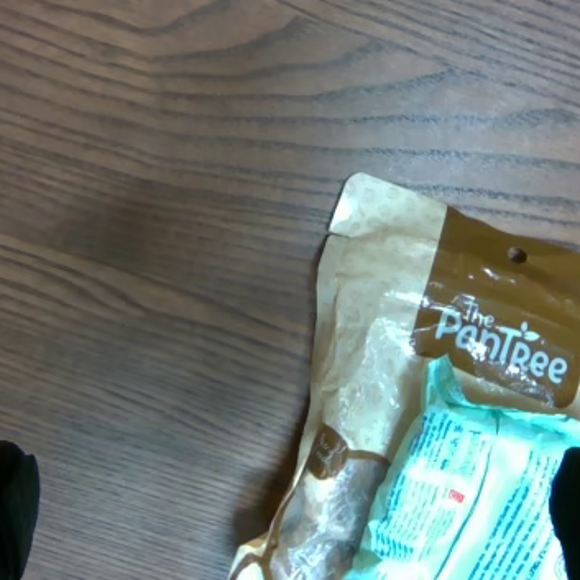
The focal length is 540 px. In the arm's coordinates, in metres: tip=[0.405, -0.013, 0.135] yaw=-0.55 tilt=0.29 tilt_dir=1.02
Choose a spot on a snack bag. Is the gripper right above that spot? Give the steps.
Snack bag: pixel (551, 327)
Where the gripper would land: (282, 308)
Error right in the picture ~ 0.107 m
Error up in the picture ~ 0.000 m
Picture right, in the arm's axes = (cos(yaw), sin(yaw)) = (cos(-0.55), sin(-0.55)) = (0.853, -0.523)
Picture up, in the arm's axes = (-sin(yaw), cos(yaw)) = (0.523, 0.853)
Move = error right * picture right + error up * picture up = 0.107 * (0.853, -0.523) + 0.000 * (0.523, 0.853) = (0.091, -0.056) m
Goal = tip + move = (0.405, -0.013) + (0.091, -0.056) = (0.496, -0.069) m
Distance to move = sqrt(0.091**2 + (-0.056)**2) = 0.107 m
Lined up (within 0.02 m)? 0.107 >= 0.02, so no
